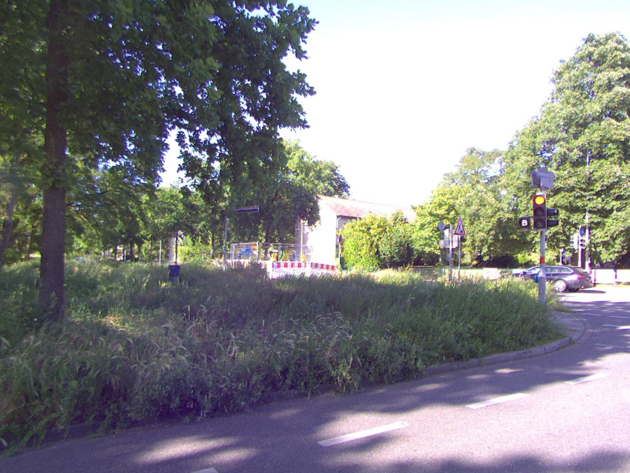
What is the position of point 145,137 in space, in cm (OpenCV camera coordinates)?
(-256, -143, 653)

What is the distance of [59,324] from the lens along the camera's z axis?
5238 mm

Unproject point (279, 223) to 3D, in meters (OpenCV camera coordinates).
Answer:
(-2.62, -0.92, 31.65)

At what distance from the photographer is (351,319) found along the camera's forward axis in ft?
23.8

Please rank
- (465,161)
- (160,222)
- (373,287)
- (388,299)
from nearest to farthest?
(388,299)
(373,287)
(160,222)
(465,161)

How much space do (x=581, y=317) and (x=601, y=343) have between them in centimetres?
423

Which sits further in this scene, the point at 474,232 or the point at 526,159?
the point at 474,232

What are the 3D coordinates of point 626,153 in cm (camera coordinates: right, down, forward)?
(1957, -496, 2932)

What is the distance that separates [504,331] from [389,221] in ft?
146

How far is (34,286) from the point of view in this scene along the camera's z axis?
5275 millimetres

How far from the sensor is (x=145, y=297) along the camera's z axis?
26.7 feet

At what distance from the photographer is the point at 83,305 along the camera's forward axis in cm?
693

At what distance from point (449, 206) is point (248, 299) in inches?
1482

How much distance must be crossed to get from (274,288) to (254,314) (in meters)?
1.38

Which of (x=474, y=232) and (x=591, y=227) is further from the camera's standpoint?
(x=474, y=232)

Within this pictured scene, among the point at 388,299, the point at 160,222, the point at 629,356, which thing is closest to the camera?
the point at 629,356

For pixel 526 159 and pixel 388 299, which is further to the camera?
pixel 526 159

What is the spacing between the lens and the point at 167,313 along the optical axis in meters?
5.92

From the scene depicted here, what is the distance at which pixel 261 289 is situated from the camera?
331 inches

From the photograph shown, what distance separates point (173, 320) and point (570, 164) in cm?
3089

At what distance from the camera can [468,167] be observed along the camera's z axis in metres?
55.6

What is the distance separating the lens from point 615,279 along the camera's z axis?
95.3 feet

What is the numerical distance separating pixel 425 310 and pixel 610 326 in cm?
660
